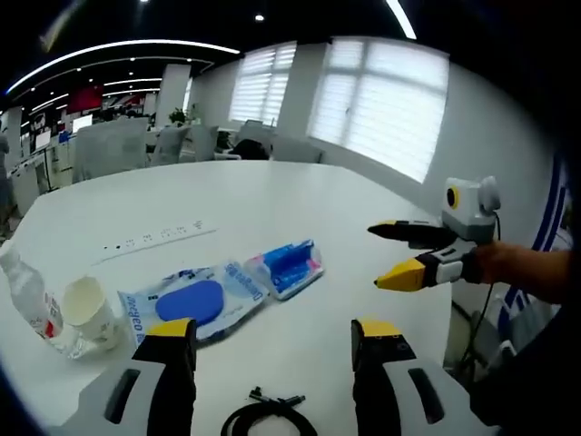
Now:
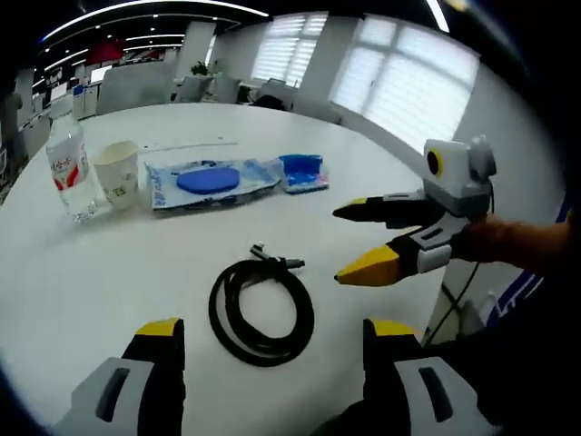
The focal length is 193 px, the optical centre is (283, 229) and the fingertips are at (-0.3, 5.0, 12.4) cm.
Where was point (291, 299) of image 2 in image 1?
[298, 430]
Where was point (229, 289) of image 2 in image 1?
[237, 432]
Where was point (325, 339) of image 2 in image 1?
out of view
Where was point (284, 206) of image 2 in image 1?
[277, 319]
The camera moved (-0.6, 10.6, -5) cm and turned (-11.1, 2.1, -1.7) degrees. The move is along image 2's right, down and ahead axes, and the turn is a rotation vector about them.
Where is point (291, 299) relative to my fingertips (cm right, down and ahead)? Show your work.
In image 1: (298, 430)
Lens distortion: too large to triangulate
Depth ≈ 23.6 cm
Right of the camera ≈ 1.0 cm
Down from the camera ≈ 8.9 cm
Offset = (right, down, depth) - fingertips = (1.0, 8.9, 23.6) - (-0.3, 5.0, 12.4) = (1.3, 3.9, 11.2) cm
Between the fingers? no
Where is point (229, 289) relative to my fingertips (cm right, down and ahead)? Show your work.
In image 1: (237, 432)
Lens distortion: too large to triangulate
Depth ≈ 21.3 cm
Right of the camera ≈ -6.4 cm
Down from the camera ≈ 7.0 cm
Offset = (right, down, depth) - fingertips = (-6.4, 7.0, 21.3) - (-0.3, 5.0, 12.4) = (-6.1, 2.0, 8.9) cm
Between the fingers? no
